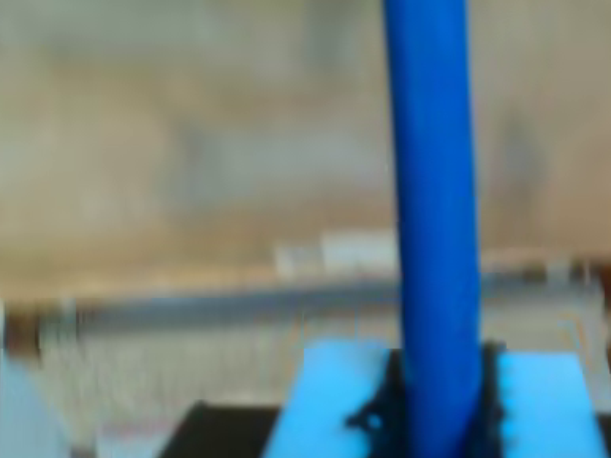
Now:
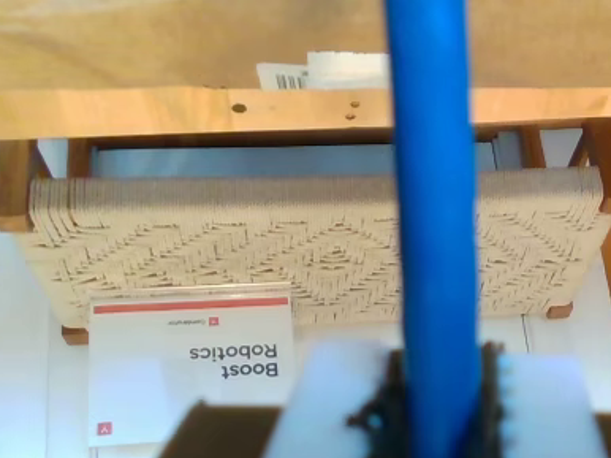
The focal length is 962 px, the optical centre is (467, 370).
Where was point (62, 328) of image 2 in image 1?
[71, 451]
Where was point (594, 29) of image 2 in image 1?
[599, 200]
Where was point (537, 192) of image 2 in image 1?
[540, 300]
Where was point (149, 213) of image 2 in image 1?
[158, 335]
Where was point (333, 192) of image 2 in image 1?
[338, 307]
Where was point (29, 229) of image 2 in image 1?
[37, 354]
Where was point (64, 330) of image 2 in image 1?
[72, 453]
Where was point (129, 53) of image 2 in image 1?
[147, 241]
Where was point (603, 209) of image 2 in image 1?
[606, 314]
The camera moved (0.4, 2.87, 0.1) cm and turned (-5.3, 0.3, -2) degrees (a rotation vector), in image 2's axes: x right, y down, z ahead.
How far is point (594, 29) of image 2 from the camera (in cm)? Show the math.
Same point in image 1: (599, 200)
Lens distortion: small
With the camera's turn undone = (599, 200) rotated by (5.3, -0.3, 2) degrees = (604, 111)
Parallax in y = 111 - 29 = 82 px
Pixels from centre = 111 - 370 = -259 px
Depth = (focal length × move down - pixels from centre × move ahead) / parallax = (962 × 2.87 - (-259) × 0.1) / 82 = (2760.94 - (-25.9)) / 82 = 2786.84 / 82 = 34.0 cm
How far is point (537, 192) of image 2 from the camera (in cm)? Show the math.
Same point in image 1: (540, 300)
Lens distortion: small
With the camera's turn undone = (540, 300) rotated by (5.3, -0.3, 2) degrees = (540, 212)
Parallax in y = 212 - 192 = 20 px
Pixels from centre = 212 - 370 = -158 px
Depth = (focal length × move down - pixels from centre × move ahead) / parallax = (962 × 2.87 - (-158) × 0.1) / 20 = (2760.94 - (-15.8)) / 20 = 2776.74 / 20 = 138.8 cm
